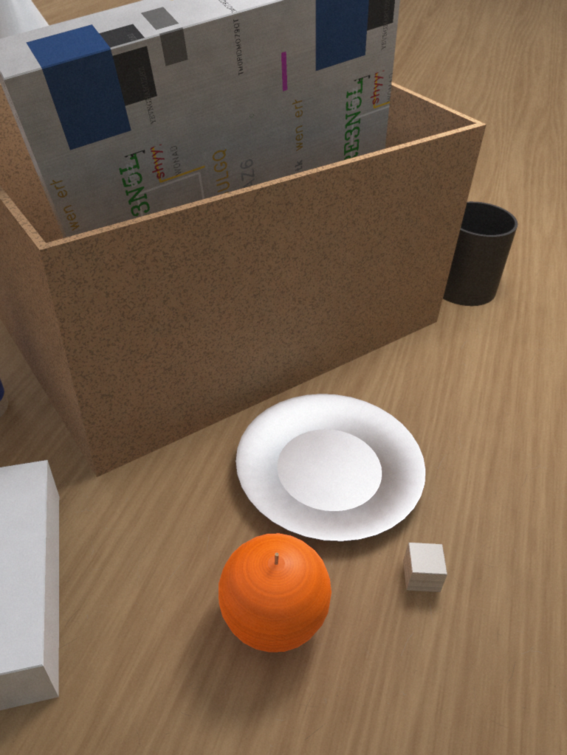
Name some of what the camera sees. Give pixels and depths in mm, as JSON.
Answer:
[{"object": "cube", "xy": [424, 567], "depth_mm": 464}, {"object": "plate", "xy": [330, 467], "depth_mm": 556}]

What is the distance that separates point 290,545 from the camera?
0.42m

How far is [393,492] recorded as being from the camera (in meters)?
0.53

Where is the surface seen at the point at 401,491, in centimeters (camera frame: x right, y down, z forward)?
(9.6, 9.3, 53.0)

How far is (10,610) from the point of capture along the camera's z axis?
0.41 metres

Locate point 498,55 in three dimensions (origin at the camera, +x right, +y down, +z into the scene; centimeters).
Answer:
(48.6, -72.8, 146.1)

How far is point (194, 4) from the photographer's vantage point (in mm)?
439

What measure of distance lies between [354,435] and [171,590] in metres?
0.21

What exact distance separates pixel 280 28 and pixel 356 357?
12.56 inches

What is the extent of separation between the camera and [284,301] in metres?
0.55

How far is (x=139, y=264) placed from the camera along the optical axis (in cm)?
44.3

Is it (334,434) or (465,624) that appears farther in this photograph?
(334,434)

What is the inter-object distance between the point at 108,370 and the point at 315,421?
0.20m

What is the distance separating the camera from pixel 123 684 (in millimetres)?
420

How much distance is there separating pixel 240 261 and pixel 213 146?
0.09 metres

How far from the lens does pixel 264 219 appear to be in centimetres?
48.5

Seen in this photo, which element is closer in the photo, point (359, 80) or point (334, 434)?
point (359, 80)

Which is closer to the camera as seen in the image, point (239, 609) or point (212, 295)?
point (239, 609)
